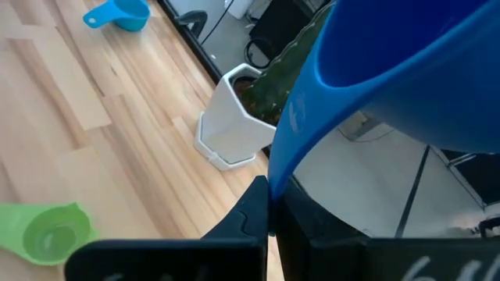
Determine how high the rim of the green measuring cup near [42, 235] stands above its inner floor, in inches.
0.8
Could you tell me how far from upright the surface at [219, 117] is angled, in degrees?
5
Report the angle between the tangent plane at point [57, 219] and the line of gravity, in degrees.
48
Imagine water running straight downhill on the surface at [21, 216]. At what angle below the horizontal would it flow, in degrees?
12
